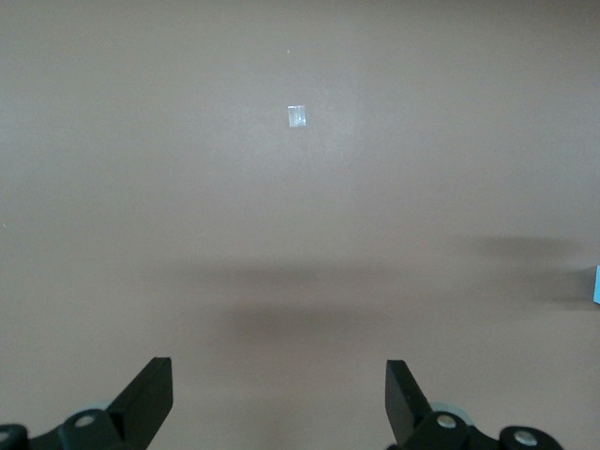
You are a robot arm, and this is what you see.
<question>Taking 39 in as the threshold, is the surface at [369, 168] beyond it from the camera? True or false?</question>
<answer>false</answer>
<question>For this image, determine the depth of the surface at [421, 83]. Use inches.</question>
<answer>~21.2 in</answer>
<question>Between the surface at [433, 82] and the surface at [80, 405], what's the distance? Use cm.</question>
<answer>~76.0 cm</answer>
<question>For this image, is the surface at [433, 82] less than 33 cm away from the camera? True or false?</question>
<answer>false</answer>
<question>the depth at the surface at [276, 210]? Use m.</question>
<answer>~0.559 m</answer>
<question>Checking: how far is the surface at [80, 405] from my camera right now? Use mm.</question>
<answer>~594 mm</answer>
